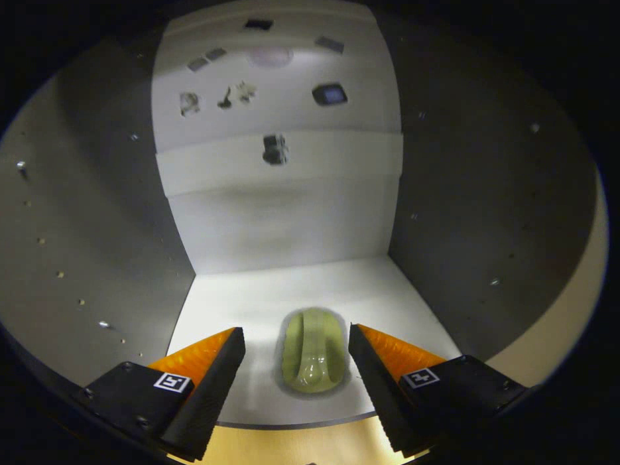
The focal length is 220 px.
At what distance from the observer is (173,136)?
0.710 feet

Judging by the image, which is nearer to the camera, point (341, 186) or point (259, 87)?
point (259, 87)

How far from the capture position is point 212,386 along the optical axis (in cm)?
6.7

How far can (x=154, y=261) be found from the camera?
213 mm

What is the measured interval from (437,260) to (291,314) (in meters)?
0.199

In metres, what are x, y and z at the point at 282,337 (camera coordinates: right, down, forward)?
(-0.030, 0.137, 0.220)

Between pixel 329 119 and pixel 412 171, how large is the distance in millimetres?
135

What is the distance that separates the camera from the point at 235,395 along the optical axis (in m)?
0.145

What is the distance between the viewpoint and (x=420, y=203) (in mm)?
261

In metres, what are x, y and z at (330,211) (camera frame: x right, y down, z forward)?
(0.030, -0.035, 0.310)

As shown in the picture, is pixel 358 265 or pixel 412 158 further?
pixel 358 265

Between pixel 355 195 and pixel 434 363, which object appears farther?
pixel 355 195

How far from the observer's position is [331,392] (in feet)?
0.502

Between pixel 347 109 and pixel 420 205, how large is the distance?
0.174 metres

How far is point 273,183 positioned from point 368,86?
210 mm

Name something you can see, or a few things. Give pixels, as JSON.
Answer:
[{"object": "cabinet", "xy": [85, 212]}]

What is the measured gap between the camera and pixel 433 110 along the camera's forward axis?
18.4 cm

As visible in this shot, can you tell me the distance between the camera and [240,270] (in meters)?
0.335
